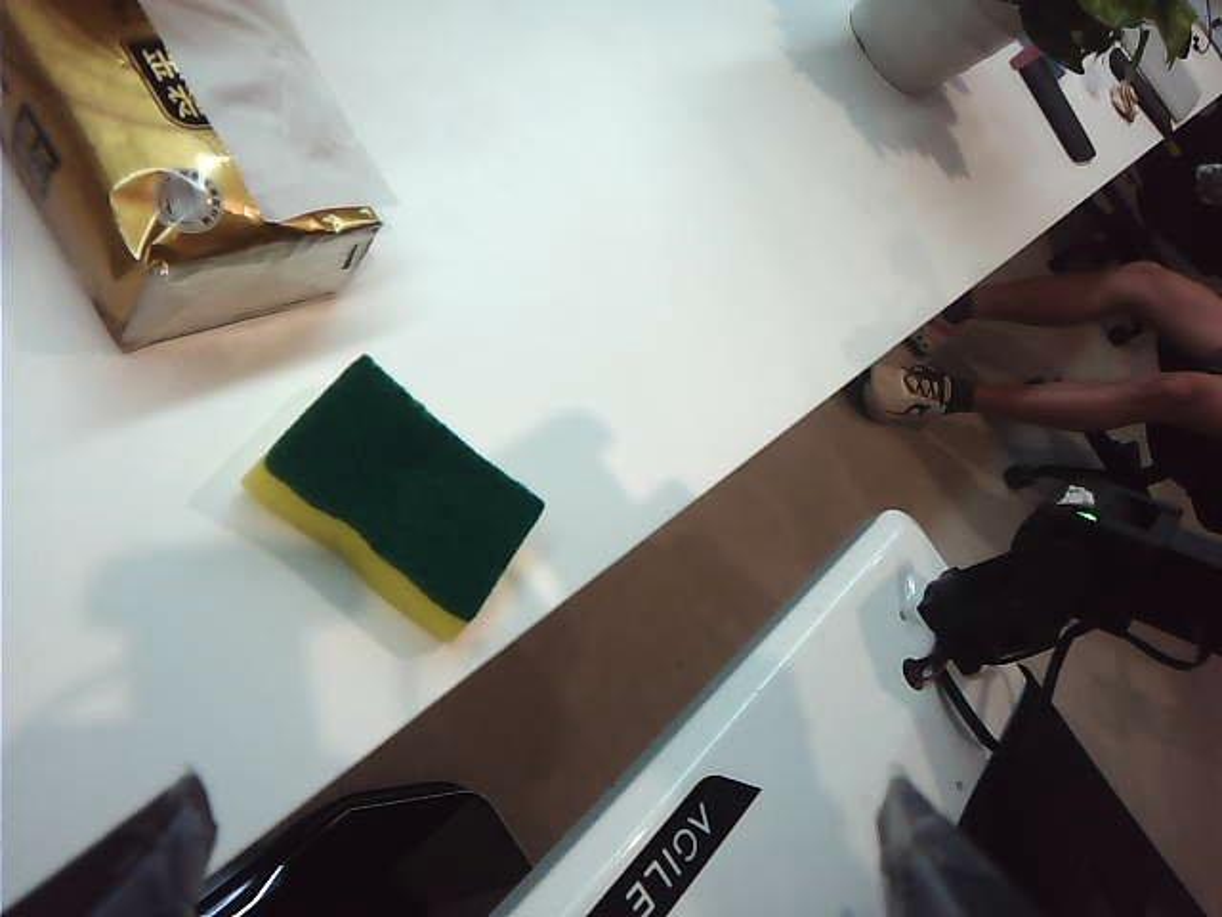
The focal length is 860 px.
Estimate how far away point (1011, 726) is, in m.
0.570
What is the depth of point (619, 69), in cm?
60.6
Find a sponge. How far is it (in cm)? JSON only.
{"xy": [400, 488], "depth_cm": 35.0}
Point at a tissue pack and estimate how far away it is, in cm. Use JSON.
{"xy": [170, 182], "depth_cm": 30.5}
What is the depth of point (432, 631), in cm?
35.9
